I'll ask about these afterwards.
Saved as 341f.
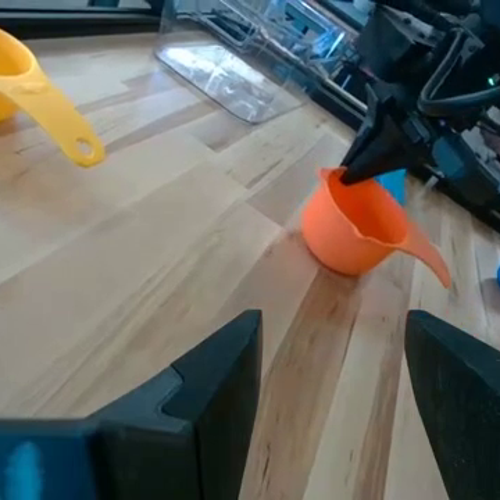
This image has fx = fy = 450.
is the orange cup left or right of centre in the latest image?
Right
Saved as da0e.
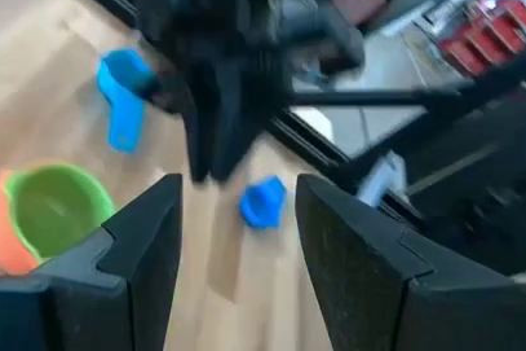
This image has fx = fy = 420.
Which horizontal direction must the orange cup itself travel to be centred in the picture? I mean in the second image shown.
Right
